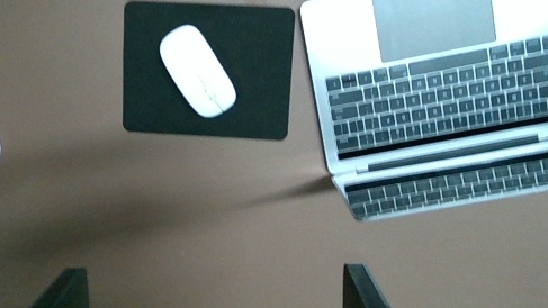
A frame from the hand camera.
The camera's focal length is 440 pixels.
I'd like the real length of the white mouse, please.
In real life, the white mouse is about 11.4 centimetres long.
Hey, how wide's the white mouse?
The estimated width of the white mouse is 5.7 centimetres.
